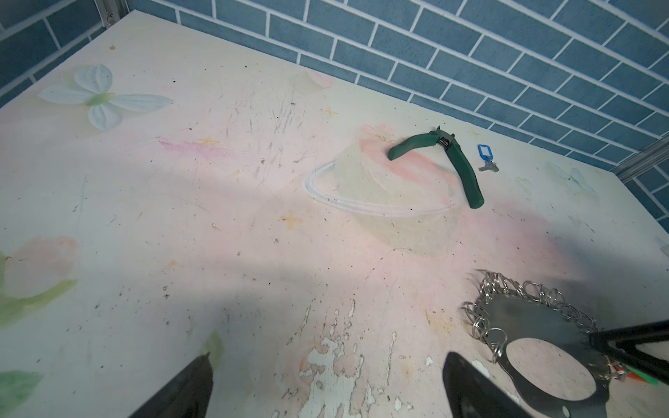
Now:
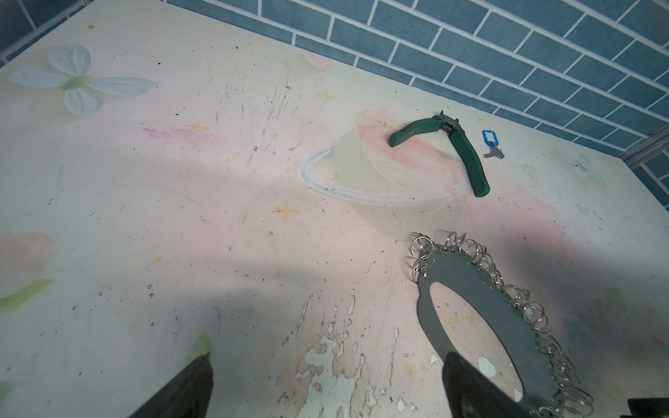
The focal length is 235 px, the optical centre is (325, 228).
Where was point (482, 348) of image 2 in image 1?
[476, 352]
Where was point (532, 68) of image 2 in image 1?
[524, 87]
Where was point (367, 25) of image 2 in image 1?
[368, 46]
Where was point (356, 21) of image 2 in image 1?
[357, 43]
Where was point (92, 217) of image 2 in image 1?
[113, 223]
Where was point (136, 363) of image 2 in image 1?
[152, 358]
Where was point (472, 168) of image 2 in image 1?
[467, 180]
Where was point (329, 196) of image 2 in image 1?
[331, 206]
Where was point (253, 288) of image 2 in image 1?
[260, 291]
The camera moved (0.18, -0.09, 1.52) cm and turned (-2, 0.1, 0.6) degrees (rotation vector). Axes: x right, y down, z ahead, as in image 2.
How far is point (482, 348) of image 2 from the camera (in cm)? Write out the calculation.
Same point in image 1: (476, 352)
Lens distortion: small, but non-square pixels can throw off triangulation
Depth by eye ~ 22.3 cm
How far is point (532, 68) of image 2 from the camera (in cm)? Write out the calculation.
Same point in image 1: (524, 87)
Lens distortion: small, but non-square pixels can throw off triangulation
Depth by eye ~ 46.3 cm
